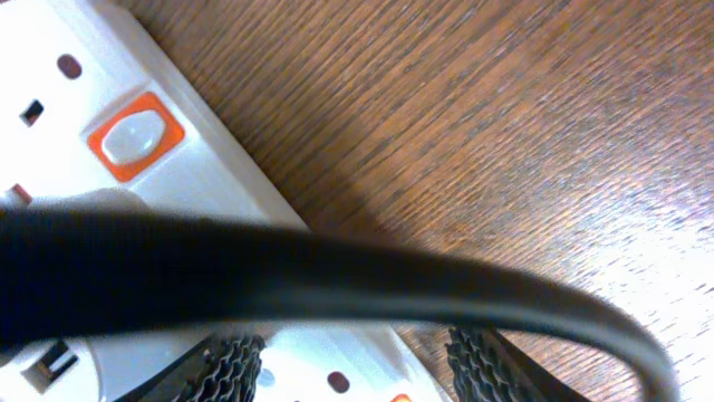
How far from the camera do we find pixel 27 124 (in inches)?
3.82

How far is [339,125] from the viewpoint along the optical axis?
0.356ft

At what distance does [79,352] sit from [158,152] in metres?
0.05

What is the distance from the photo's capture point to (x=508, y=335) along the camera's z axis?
0.372ft

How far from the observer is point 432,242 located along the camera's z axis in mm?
112

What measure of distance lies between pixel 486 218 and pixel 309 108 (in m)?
0.06

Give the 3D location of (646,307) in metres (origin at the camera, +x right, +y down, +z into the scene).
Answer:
(0.085, 0.031, 0.105)

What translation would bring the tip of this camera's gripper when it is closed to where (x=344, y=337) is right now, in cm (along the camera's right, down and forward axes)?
(-0.2, 0.3, 0.4)

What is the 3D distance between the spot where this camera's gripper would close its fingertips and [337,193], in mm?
41

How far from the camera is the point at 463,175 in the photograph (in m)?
0.11

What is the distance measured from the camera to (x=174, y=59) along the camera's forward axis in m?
0.11

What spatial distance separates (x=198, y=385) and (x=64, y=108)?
82mm

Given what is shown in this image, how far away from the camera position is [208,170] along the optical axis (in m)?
0.10

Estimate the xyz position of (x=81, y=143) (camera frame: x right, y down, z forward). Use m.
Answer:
(-0.072, -0.015, 0.096)

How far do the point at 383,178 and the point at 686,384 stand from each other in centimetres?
10.9

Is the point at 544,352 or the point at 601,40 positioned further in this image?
the point at 544,352

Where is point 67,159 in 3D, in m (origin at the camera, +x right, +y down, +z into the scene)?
(-0.077, -0.011, 0.097)

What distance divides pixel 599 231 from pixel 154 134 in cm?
12.6

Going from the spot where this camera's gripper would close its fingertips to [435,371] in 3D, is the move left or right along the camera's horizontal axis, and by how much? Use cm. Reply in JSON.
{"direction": "right", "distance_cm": 2.7}

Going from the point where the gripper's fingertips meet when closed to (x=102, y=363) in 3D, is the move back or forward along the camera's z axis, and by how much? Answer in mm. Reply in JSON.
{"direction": "back", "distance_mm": 22}

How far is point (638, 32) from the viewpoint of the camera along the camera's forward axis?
0.09 metres

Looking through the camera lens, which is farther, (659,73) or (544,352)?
(544,352)

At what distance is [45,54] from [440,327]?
136mm

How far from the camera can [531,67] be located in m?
0.10
